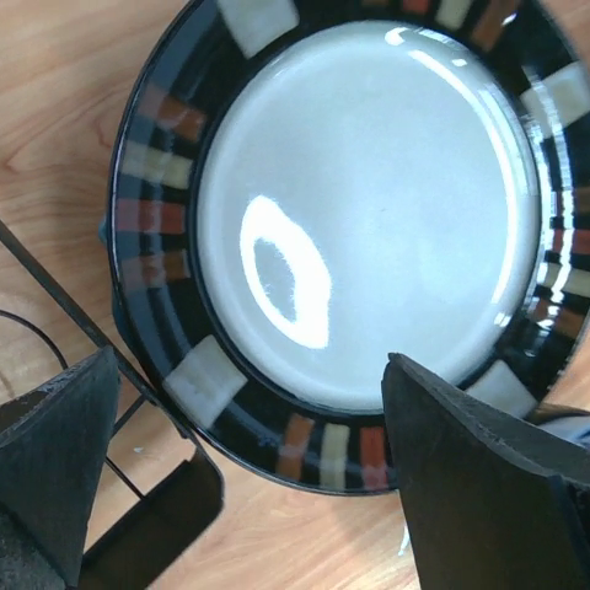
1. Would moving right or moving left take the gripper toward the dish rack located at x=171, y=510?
left
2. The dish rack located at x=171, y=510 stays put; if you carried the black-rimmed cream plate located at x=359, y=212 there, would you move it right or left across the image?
left
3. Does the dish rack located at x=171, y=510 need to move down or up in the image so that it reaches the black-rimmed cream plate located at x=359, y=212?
up
